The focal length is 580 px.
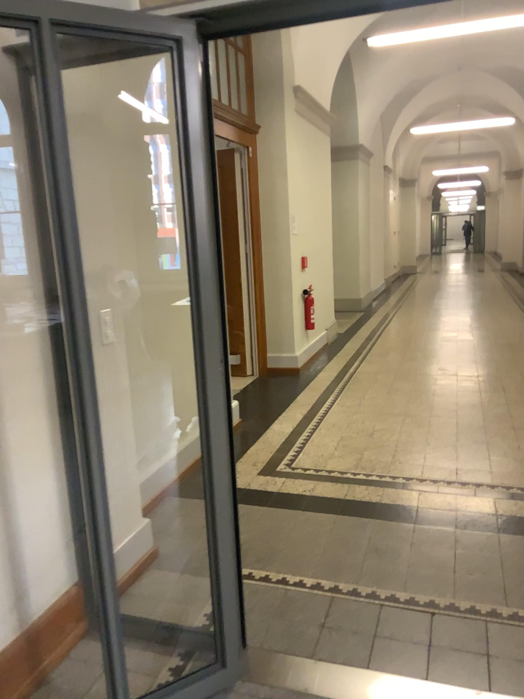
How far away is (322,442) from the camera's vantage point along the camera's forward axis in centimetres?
420

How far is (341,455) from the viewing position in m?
3.93

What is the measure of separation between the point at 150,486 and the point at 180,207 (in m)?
0.85

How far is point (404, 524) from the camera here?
2.97 meters

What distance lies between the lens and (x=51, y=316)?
1557 mm

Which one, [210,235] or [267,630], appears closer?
[210,235]

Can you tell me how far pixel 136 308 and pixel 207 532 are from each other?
2.56ft

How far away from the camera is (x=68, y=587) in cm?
201

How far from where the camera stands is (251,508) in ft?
10.6

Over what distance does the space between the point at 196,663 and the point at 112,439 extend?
96cm

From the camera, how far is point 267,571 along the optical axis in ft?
8.57

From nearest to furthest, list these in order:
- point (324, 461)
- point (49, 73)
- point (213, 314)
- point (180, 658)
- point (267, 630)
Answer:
1. point (49, 73)
2. point (213, 314)
3. point (180, 658)
4. point (267, 630)
5. point (324, 461)

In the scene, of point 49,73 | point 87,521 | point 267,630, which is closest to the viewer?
point 49,73

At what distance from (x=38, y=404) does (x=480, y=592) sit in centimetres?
190

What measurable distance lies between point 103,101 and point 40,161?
2.90 feet

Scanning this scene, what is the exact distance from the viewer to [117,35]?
1496 millimetres

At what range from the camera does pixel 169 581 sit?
6.15 feet

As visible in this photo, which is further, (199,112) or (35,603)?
(35,603)

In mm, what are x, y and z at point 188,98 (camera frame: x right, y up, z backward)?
(-207, 694, -1645)

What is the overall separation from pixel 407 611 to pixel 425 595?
0.46 ft

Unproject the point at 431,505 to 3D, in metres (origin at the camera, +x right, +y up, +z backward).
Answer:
(0.93, -0.89, -3.16)

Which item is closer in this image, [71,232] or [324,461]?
[71,232]

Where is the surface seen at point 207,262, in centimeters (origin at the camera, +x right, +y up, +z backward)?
(-16, 24, -171)
